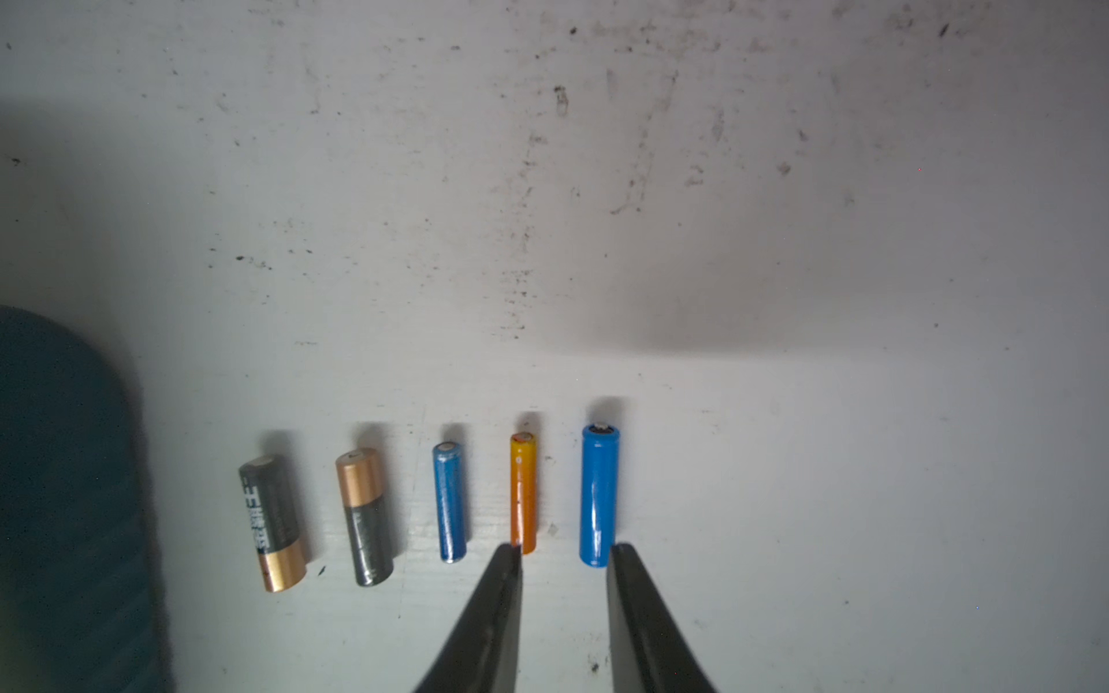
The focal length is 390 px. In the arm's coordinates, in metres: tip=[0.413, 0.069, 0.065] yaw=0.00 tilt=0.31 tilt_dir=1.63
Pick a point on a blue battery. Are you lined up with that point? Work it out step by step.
Blue battery: pixel (598, 436)
Where the gripper would land: (560, 459)
Gap right in the image: about 0.013 m
Gap up in the image: about 0.013 m
Image right, in the arm's axes = (cos(yaw), sin(yaw)) = (cos(0.00), sin(0.00)) = (1.000, 0.000)
Image up, in the arm's axes = (-sin(yaw), cos(yaw)) = (0.000, 1.000)
Move = gap right * image right + gap up * image up = 0.013 * (1.000, 0.000) + 0.013 * (0.000, 1.000) = (0.013, 0.013) m
Target = tip + move = (0.413, 0.069) + (0.013, 0.013) = (0.426, 0.082) m
Distance to move = sqrt(0.013^2 + 0.013^2) = 0.018 m
Lined up (within 0.02 m)? 0.018 < 0.02, so yes
